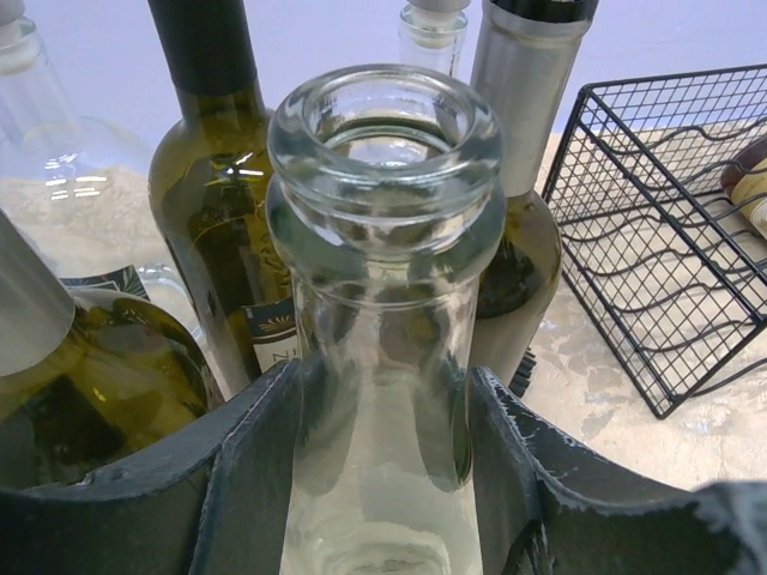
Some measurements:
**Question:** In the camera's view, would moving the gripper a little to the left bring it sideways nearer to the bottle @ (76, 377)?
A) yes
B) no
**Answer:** A

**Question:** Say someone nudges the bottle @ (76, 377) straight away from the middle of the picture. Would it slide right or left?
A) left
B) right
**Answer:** A

